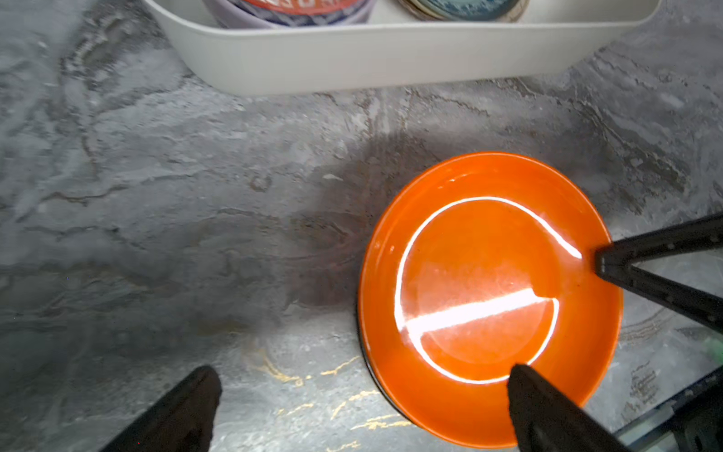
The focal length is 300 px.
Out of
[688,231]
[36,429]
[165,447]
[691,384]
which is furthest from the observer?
[691,384]

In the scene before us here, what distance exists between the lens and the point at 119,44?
20.3 centimetres

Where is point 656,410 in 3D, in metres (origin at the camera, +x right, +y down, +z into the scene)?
(0.251, 0.146, 0.263)

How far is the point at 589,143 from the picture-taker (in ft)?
0.941

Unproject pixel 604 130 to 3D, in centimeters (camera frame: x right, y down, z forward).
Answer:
(24.0, -8.9, 29.4)

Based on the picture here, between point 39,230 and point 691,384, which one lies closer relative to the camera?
point 39,230

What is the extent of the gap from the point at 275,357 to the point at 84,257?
0.127 meters

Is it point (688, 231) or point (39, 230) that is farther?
point (39, 230)

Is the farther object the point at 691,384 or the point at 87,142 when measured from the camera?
the point at 691,384

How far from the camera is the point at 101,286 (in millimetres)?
185

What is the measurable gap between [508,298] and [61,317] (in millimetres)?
267

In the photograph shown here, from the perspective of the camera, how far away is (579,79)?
29.5 centimetres

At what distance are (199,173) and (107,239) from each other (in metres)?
0.064

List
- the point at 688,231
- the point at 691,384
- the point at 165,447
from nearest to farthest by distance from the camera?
the point at 165,447 < the point at 688,231 < the point at 691,384

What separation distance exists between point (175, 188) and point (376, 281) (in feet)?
0.470

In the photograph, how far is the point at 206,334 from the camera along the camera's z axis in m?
0.195

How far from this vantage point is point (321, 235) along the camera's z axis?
0.219 meters

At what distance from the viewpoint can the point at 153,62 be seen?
20.7 centimetres

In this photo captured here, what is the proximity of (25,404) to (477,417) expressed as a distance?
0.810 ft

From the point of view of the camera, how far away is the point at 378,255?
169 mm

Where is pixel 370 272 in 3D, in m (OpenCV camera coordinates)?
(0.005, 0.023, 0.167)

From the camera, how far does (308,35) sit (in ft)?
0.502

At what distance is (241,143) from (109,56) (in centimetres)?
10.0
